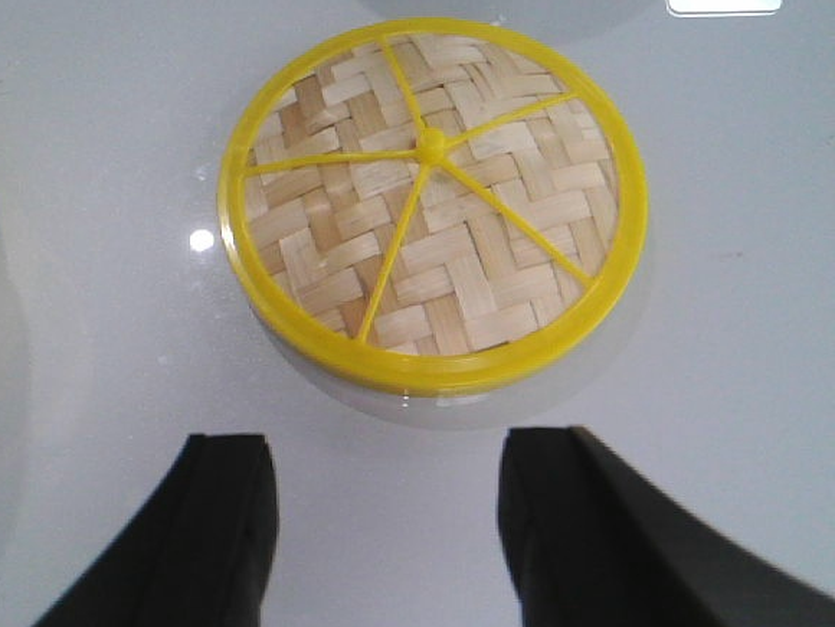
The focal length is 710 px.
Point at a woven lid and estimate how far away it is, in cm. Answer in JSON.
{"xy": [434, 196], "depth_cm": 34.2}
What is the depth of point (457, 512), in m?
0.315
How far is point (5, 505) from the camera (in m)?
0.321
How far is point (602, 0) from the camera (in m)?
0.444
